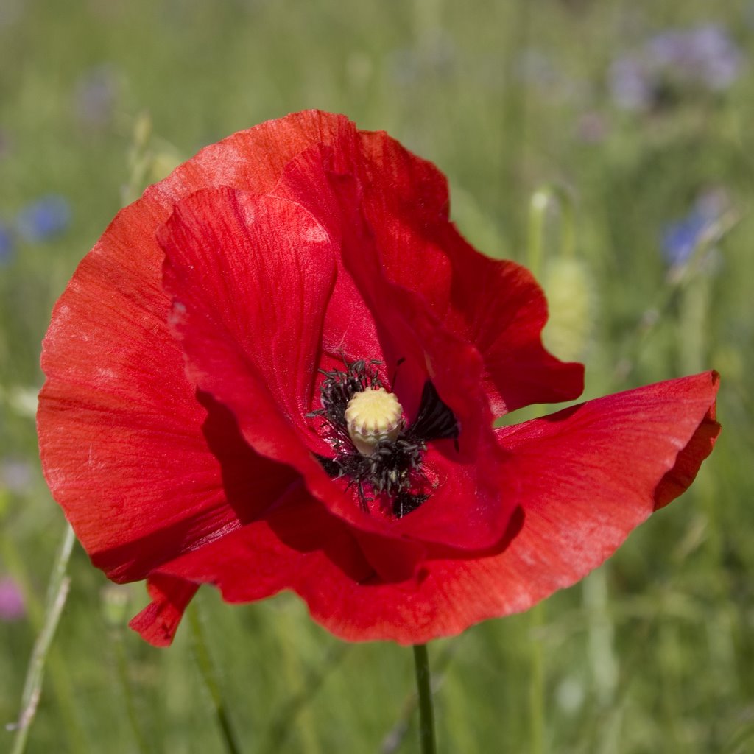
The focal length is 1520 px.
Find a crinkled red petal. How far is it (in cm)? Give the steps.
Pixel: (535, 548)
Endpoints: (142, 626), (716, 431)
Span in pixels = √((716 - 142)² + (626 - 431)²) = 606 px
True span ≈ 6.2 cm
Depth = focal length · true span / span in pixels = 1520 · 6.2 / 606 = 15.6 cm
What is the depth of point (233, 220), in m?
0.169
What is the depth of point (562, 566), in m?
0.150
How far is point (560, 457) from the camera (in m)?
0.160
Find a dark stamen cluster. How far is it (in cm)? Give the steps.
Pixel: (388, 453)
Endpoints: (331, 371), (425, 501)
Span in pixels = √((425 - 331)² + (501 - 371)²) = 160 px
True span ≈ 2.0 cm
Depth = focal length · true span / span in pixels = 1520 · 2.0 / 160 = 19.0 cm
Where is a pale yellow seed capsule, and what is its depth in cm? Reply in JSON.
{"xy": [373, 418], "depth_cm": 17.9}
